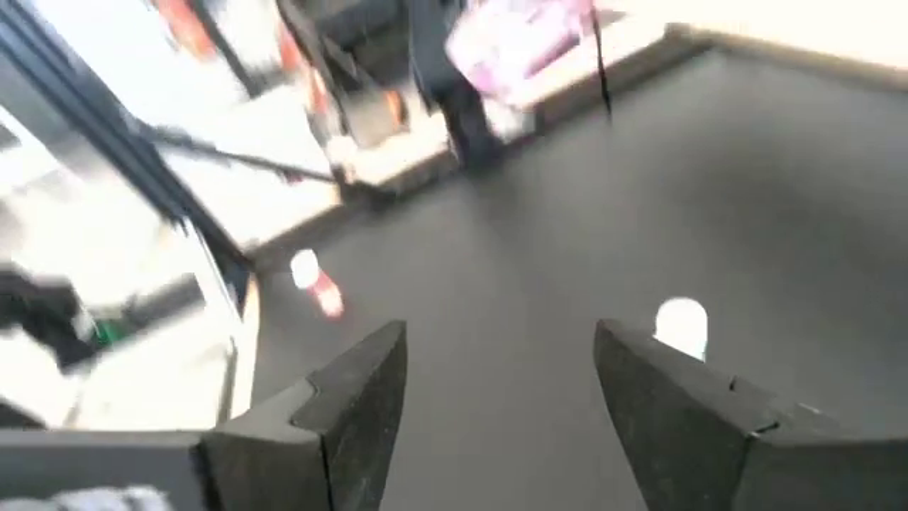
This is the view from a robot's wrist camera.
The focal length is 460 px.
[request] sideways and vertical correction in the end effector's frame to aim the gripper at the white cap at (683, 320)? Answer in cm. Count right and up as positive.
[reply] [12.2, -7.2]
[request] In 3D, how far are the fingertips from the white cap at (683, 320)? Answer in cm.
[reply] 20.0
